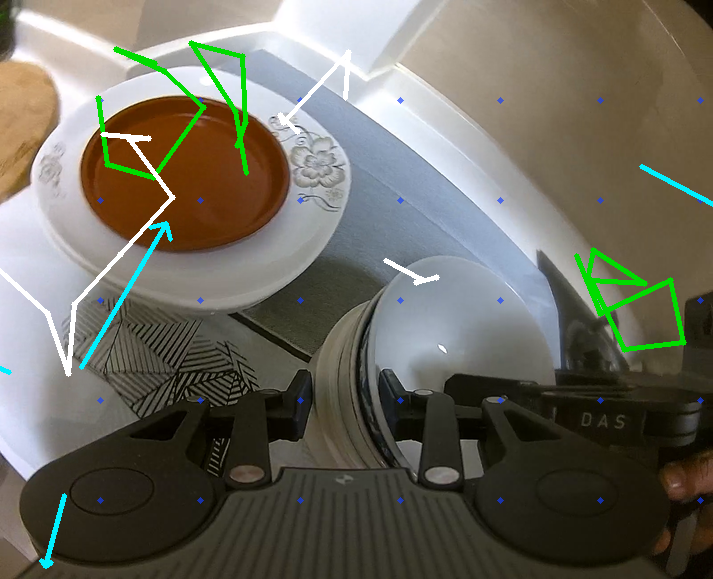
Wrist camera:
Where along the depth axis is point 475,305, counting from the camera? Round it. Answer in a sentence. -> The camera is 7 in from point 475,305.
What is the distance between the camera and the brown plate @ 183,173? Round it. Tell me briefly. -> Estimated at 8 in.
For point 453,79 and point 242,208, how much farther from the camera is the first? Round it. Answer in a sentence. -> Point 453,79 is 8 in farther back.
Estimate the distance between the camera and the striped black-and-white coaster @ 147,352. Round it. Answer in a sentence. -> I'd say 6 in.
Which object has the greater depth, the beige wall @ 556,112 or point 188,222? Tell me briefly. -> The beige wall @ 556,112, by depth.
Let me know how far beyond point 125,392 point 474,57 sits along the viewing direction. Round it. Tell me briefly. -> by 9 in
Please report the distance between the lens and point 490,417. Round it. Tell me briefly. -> Estimated at 3 in.
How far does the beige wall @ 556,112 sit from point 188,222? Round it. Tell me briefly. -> Somewhere around 20 in.
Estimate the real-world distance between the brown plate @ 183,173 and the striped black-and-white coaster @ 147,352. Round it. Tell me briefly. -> About 5 in apart.
